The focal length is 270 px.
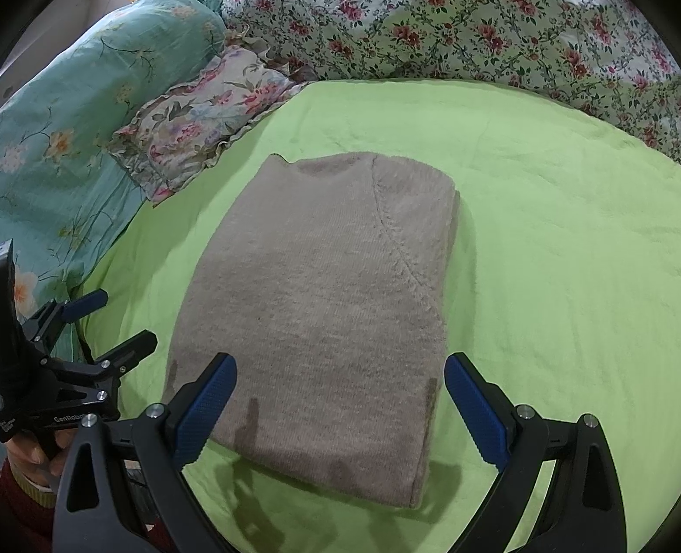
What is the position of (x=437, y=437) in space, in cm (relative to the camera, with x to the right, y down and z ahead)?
(6.9, 11.3, 15.7)

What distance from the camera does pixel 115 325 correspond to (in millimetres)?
316

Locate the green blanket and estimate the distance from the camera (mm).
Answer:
(560, 255), 189 mm

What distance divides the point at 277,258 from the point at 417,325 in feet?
0.372

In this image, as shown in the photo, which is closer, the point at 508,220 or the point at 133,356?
the point at 133,356

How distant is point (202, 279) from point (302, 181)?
0.506ft

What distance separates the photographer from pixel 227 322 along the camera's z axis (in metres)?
0.188

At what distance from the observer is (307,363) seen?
0.165 m

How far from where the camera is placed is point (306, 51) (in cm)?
43.0

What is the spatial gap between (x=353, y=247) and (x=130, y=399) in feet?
1.115

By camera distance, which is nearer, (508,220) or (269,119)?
(508,220)

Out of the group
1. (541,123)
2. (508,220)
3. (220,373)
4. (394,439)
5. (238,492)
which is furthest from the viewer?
(541,123)

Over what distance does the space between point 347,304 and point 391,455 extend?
0.330 feet

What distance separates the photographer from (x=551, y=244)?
7.75 inches

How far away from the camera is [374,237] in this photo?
0.196 m

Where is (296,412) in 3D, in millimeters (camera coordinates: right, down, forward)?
(-29, 88, 156)

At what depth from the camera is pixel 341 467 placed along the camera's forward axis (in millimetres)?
134

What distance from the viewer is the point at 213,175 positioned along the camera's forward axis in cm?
45.3
